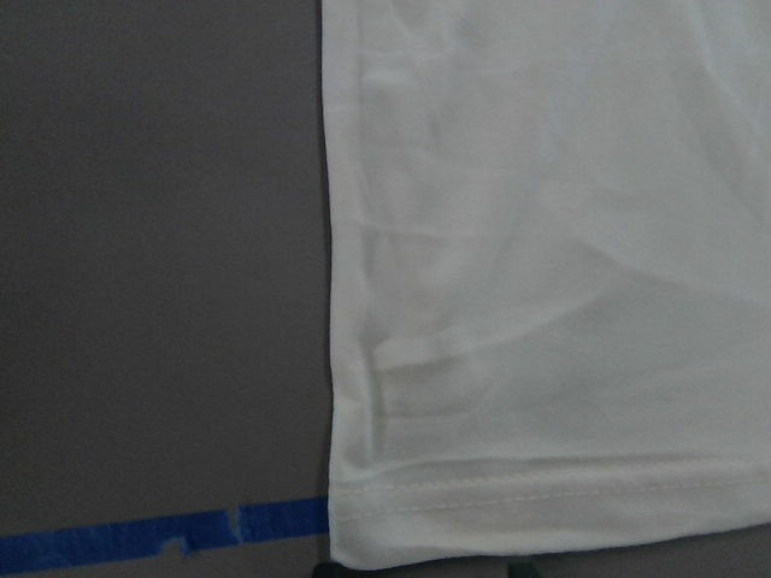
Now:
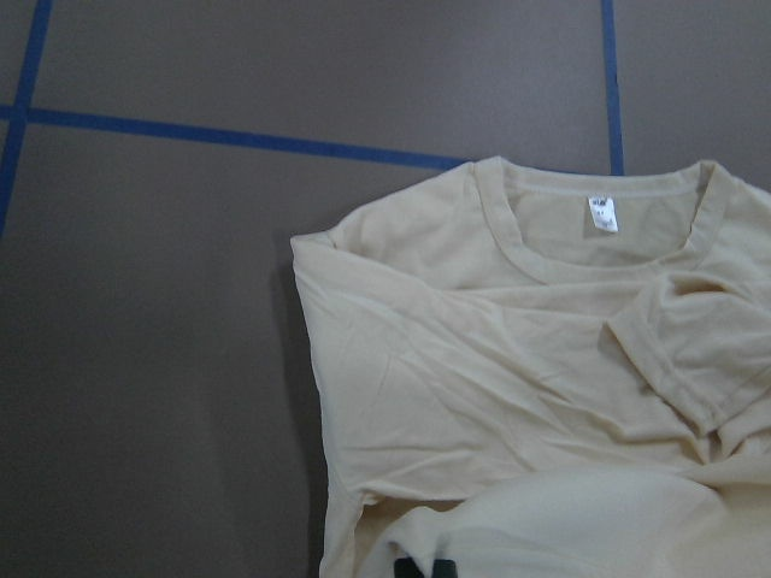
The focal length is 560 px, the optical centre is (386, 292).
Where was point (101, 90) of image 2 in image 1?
out of view
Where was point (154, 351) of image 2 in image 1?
out of view
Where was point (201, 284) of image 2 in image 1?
out of view
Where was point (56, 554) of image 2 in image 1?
out of view
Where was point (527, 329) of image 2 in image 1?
out of view
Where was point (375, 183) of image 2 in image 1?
out of view
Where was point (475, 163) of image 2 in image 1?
out of view
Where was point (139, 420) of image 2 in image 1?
out of view
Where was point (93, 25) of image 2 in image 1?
out of view
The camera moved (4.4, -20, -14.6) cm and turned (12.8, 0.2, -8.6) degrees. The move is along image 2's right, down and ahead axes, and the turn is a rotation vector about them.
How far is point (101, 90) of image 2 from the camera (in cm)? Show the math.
Match in image 1: out of view, so can't triangulate
Depth by eye ≈ 36.3 cm
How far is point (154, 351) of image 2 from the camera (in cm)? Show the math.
Match in image 1: out of view, so can't triangulate
Depth by eye ≈ 33.4 cm
